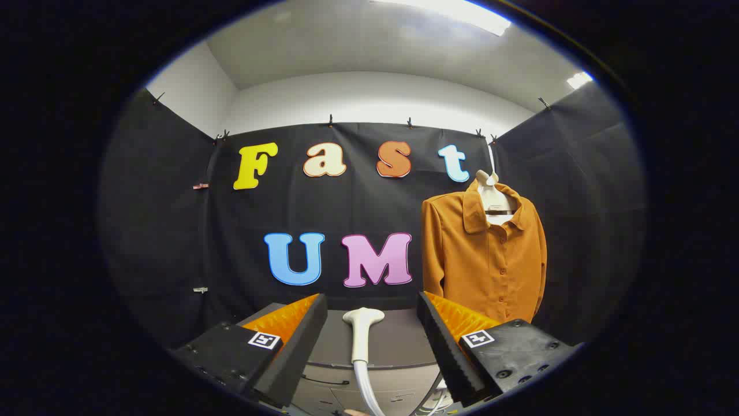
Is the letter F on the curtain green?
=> No, the F is yellow.
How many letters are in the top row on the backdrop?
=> There are four letters in the top row.
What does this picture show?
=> A fisheye view from a gripper shows a white steamer-like tool with a hose between its jaws, an orange-brown shirt on a hanger, and colourful letters reading "Fast UM" on a black backdrop.
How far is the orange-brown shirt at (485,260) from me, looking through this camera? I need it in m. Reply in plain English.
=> It's 0.407 metres away.
